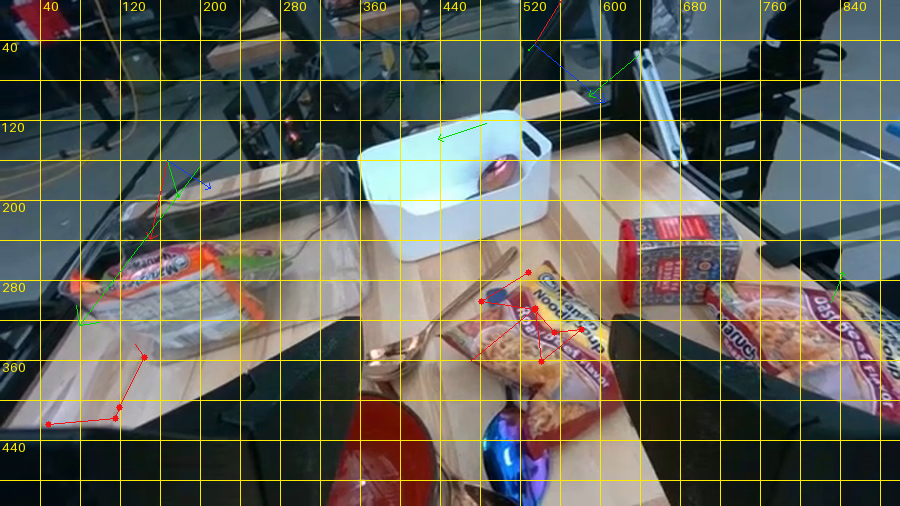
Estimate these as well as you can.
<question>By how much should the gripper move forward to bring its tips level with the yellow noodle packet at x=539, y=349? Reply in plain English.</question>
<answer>About 17 cm along the axis.</answer>
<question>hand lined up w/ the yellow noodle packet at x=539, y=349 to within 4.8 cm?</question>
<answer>No</answer>
